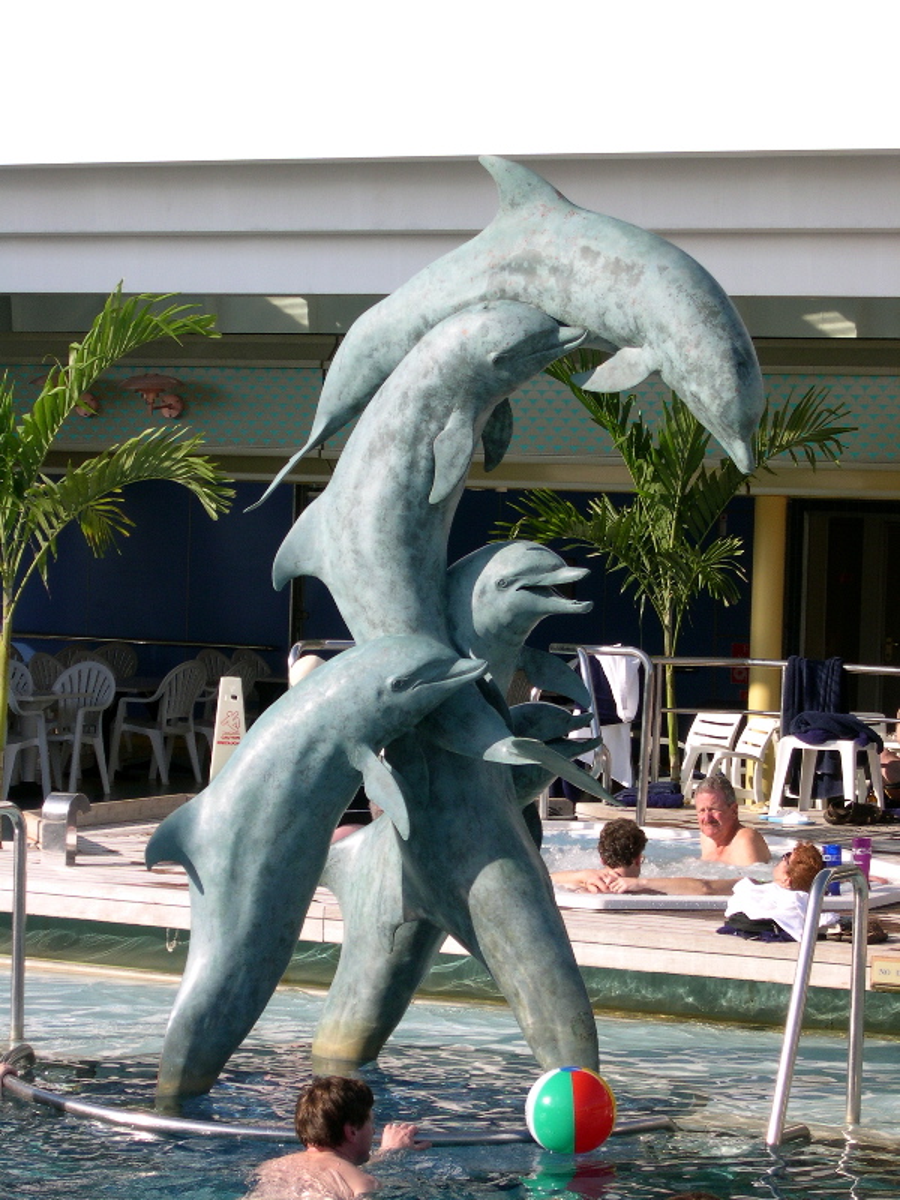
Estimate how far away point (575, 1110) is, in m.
8.625
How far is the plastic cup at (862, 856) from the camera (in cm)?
1354.7
